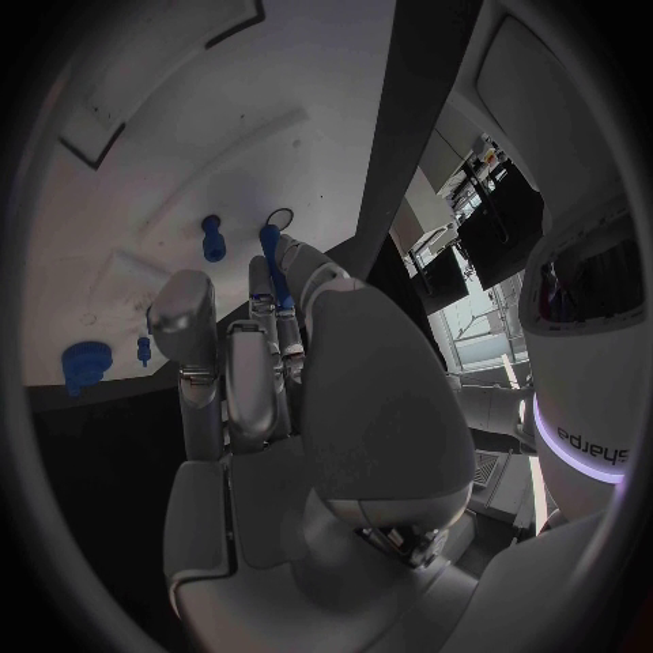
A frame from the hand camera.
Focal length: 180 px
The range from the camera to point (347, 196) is 6.0 inches.
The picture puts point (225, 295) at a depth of 7.0 inches.
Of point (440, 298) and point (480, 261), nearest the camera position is point (480, 261).
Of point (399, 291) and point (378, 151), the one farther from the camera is point (399, 291).
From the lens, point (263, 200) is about 4.1 inches away.
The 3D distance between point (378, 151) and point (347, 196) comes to 1.7 inches.
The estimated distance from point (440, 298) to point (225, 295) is 65.7 inches.
